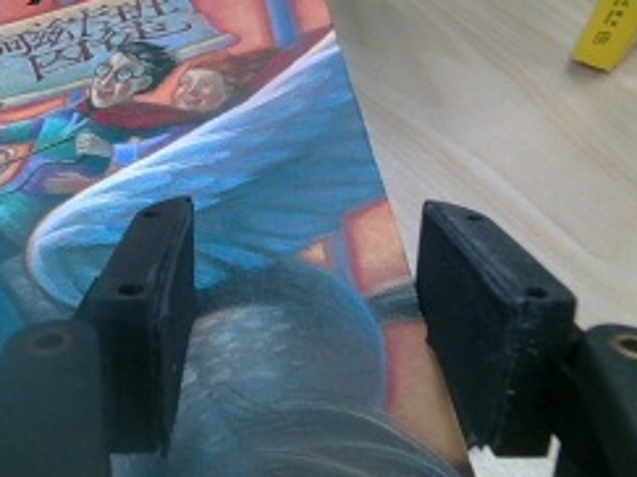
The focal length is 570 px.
greater camera distance (the point at (399, 163), the point at (171, 286)): point at (399, 163)
camera-to-point at (533, 169) distance (centimeters): 18.8
front-most of the point at (543, 161), the point at (245, 459): point at (245, 459)
the point at (176, 418) depth (from camera) (centimeters): 8.1
distance camera to the point at (449, 349) (centimeters): 8.4
